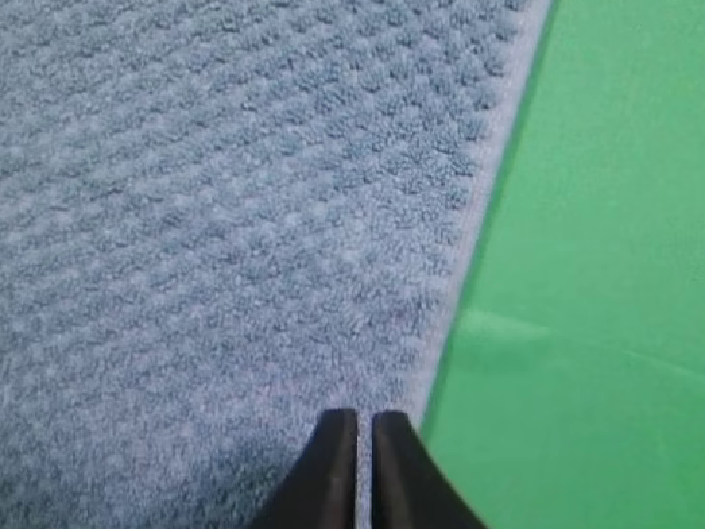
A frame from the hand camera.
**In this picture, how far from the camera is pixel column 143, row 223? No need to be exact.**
18 centimetres

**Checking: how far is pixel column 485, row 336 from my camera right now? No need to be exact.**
18 centimetres

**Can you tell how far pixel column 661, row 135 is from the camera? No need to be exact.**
18 centimetres

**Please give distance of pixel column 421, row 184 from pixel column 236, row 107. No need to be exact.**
4 centimetres

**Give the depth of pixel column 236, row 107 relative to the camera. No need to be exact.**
18 centimetres

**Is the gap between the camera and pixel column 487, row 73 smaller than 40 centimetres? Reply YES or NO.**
YES

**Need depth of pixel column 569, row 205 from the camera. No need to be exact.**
18 centimetres

